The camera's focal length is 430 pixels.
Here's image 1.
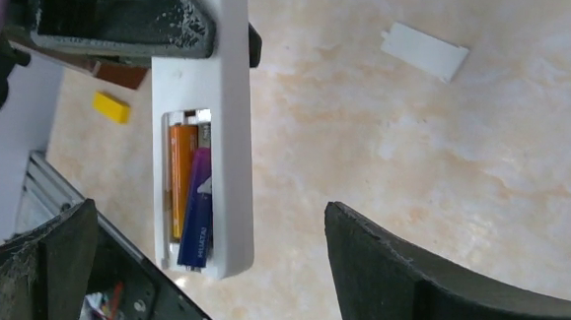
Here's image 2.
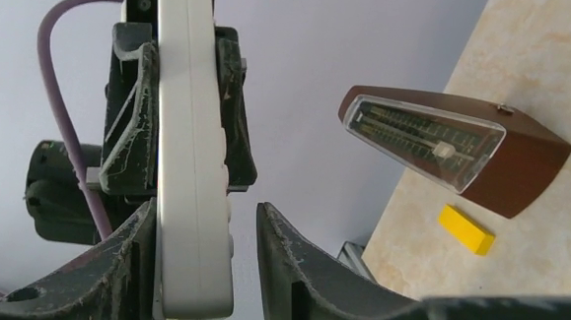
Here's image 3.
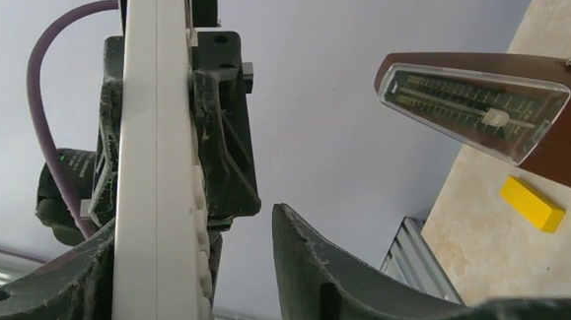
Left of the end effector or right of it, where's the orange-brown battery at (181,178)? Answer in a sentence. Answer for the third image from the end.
To center on the orange-brown battery at (181,178), the arm must translate left.
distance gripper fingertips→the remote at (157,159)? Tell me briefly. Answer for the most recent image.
The remote at (157,159) lies roughly 1.7 inches from the fingertips.
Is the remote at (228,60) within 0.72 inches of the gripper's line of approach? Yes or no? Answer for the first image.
No.
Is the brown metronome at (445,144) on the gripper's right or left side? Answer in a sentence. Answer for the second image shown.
Compared with the jaws, the brown metronome at (445,144) is off to the right.
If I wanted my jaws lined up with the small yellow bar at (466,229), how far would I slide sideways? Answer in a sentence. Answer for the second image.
To be in line with the small yellow bar at (466,229), the fingertips should slide 10.9 inches right.
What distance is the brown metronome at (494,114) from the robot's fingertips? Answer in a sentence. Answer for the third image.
The separation between the fingertips and the brown metronome at (494,114) measures 12.8 inches.
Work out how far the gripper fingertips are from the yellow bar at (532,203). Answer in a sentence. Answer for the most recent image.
From the fingertips, the distance to the yellow bar at (532,203) comes to 16.5 inches.
